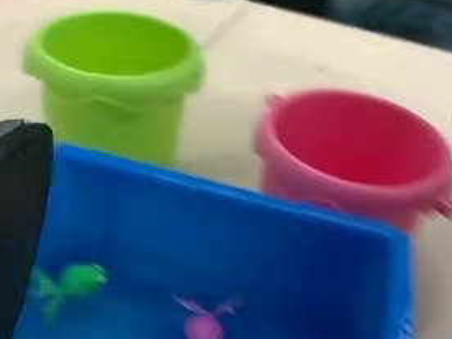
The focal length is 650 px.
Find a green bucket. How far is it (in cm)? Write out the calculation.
Location: (105, 90)
Edges: (25, 60), (184, 98)
Span in pixels = sqrt((184 - 25)^2 + (98 - 60)^2) = 163 px
Physical span ≈ 9.9 cm
Depth = focal length * physical span / span in pixels = 650 * 9.9 / 163 = 39.5 cm
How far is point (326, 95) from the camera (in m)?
0.386
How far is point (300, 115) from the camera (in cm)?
38.8
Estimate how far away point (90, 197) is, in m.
0.322
